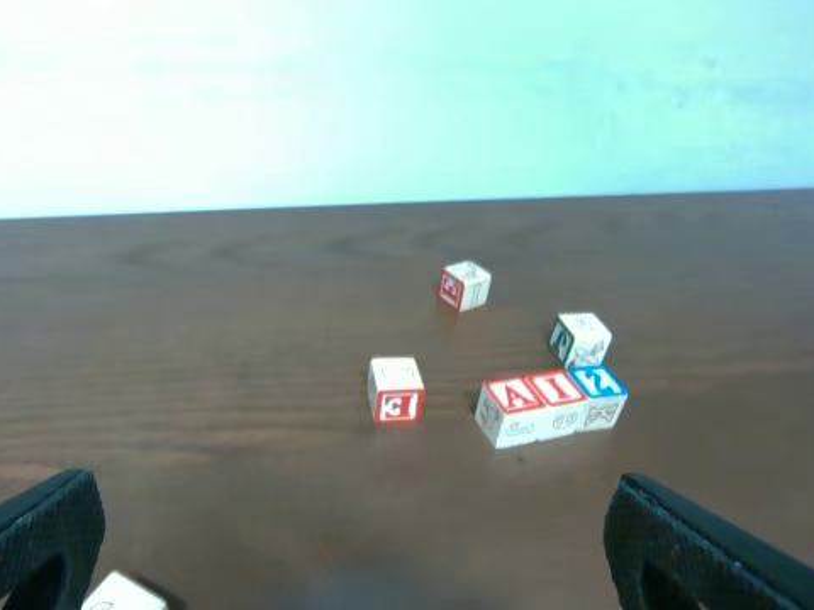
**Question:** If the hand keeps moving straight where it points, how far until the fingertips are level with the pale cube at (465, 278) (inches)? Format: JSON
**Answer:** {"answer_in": 13.6}

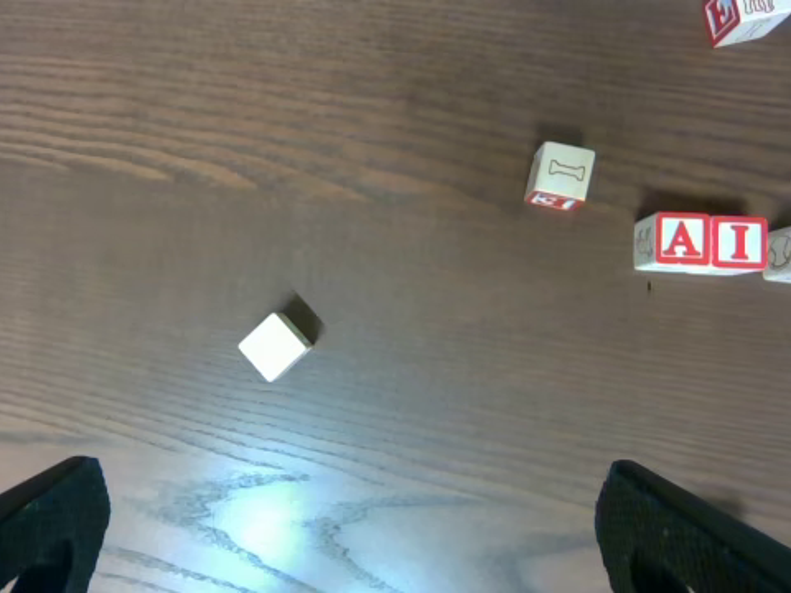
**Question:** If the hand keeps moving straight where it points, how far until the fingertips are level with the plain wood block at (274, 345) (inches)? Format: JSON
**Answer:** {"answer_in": 8.0}

